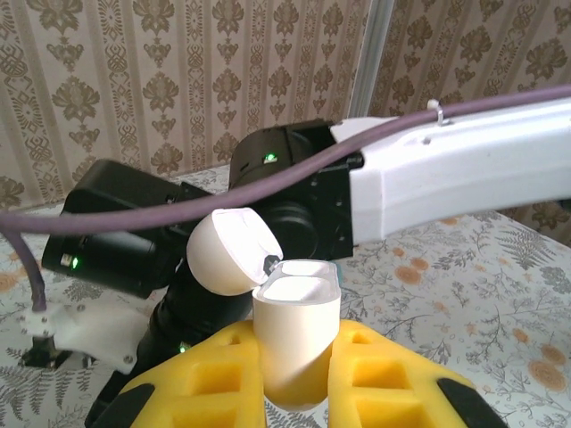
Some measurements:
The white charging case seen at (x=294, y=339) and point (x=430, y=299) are 484 millimetres apart.
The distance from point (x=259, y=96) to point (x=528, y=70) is 553 millimetres.
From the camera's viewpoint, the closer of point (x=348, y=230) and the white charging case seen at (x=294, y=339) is the white charging case seen at (x=294, y=339).
